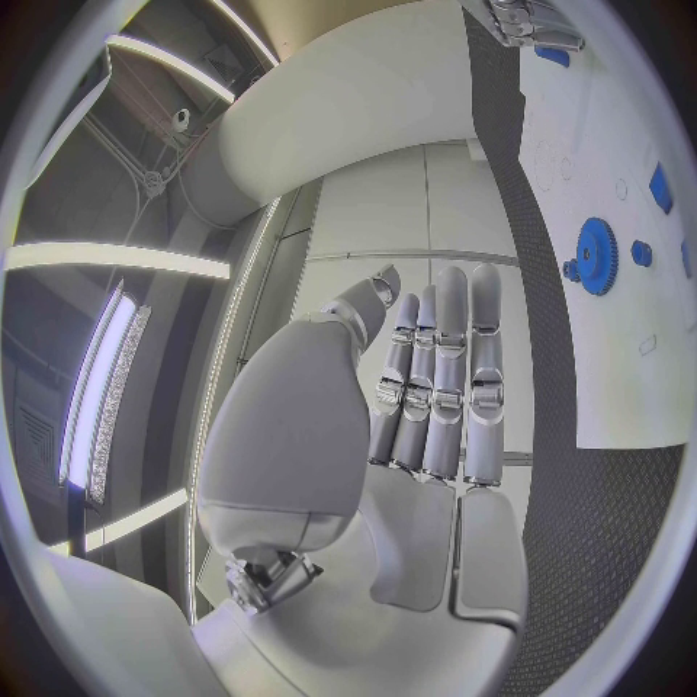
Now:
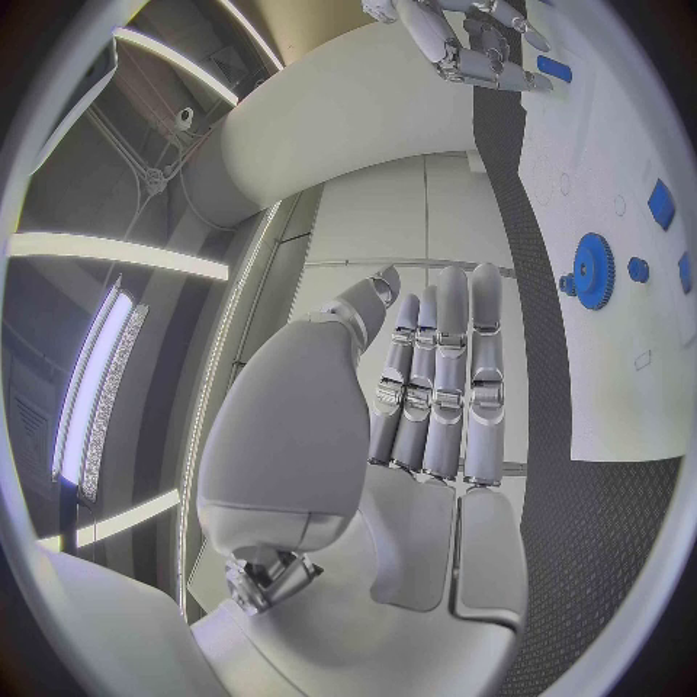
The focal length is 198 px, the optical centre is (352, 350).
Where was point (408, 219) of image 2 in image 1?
[409, 210]
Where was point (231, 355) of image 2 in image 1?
[235, 354]
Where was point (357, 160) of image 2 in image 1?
[356, 153]
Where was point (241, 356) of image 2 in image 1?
[245, 355]
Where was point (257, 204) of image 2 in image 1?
[257, 201]
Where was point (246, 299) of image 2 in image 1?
[248, 297]
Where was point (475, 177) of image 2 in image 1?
[476, 166]
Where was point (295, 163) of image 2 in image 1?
[293, 158]
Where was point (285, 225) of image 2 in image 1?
[285, 221]
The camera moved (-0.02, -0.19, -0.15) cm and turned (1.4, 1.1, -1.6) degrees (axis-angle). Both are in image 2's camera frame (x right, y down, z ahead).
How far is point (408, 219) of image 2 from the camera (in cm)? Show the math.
Same point in image 1: (409, 210)
Lens distortion: too large to triangulate
Estimated depth ≈ 116.2 cm
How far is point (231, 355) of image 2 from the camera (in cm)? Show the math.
Same point in image 1: (235, 354)
Lens distortion: too large to triangulate
Estimated depth ≈ 158.3 cm
